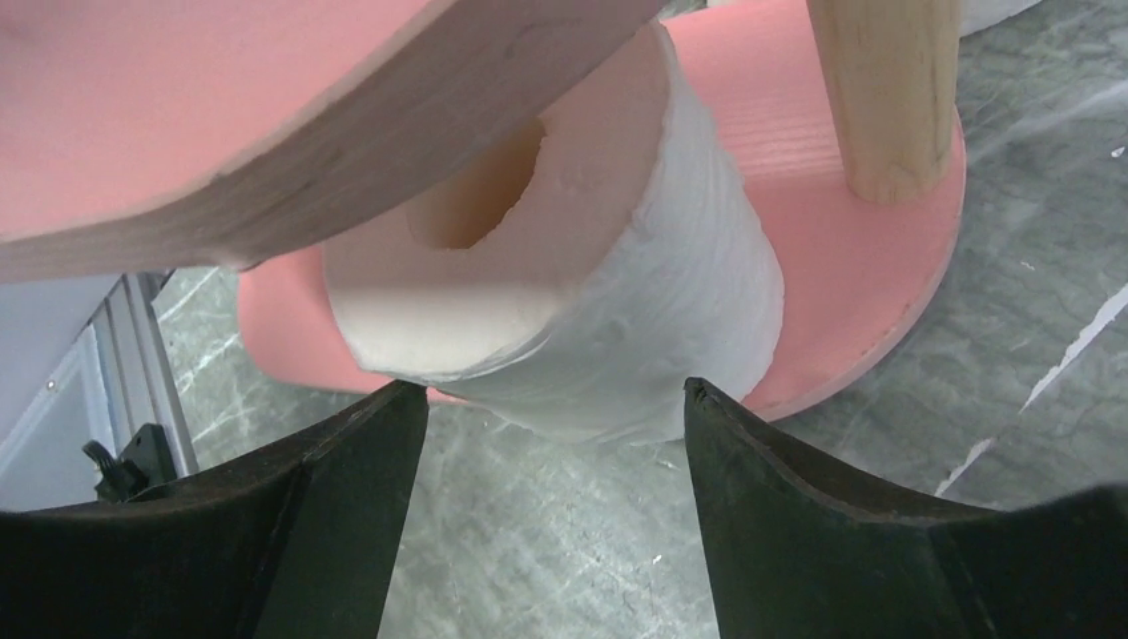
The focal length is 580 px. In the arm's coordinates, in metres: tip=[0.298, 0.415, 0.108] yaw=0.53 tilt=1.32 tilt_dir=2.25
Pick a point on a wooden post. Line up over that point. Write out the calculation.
Wooden post: at (885, 93)
Spot straight below the gripper: (552, 389)
Gap right in the picture ≈ 0.089 m
Gap up in the picture ≈ 0.064 m
Picture right, in the arm's axes = (cos(yaw), sin(yaw)) = (cos(0.53), sin(0.53)) = (0.863, 0.506)
Picture up, in the arm's axes = (-sin(yaw), cos(yaw)) = (-0.506, 0.863)
Move = gap right · picture right + gap up · picture up = 0.089 · (0.863, 0.506) + 0.064 · (-0.506, 0.863) = (0.044, 0.100) m
Goal = tip + move = (0.298, 0.415) + (0.044, 0.100) = (0.342, 0.515) m
Distance to move = √(0.044² + 0.100²) = 0.109 m
Lined up to begin with (within 0.02 m)? 0.109 ≥ 0.02, so no
